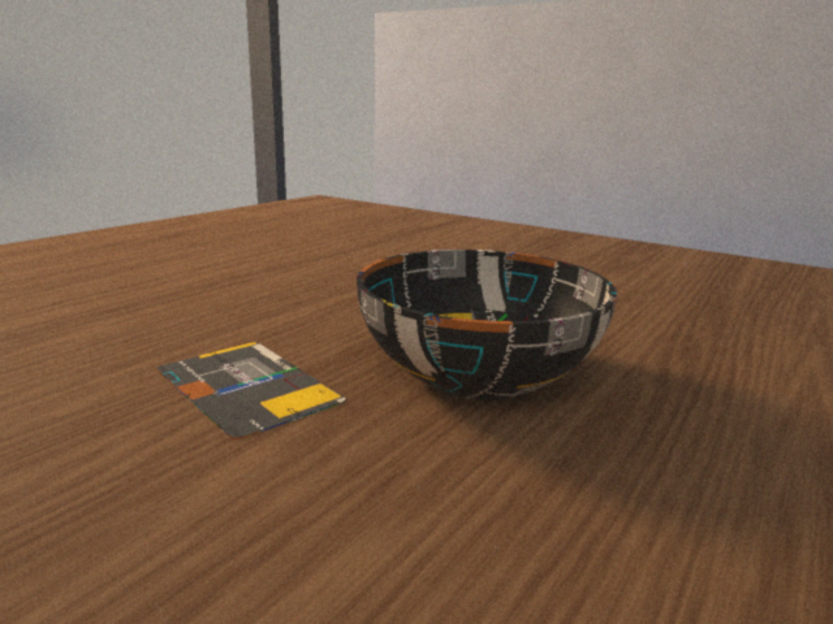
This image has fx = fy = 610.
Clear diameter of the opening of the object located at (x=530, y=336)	11.5 centimeters
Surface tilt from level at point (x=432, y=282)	70°
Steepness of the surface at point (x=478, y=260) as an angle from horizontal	85°
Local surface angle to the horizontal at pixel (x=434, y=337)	81°
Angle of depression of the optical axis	19°
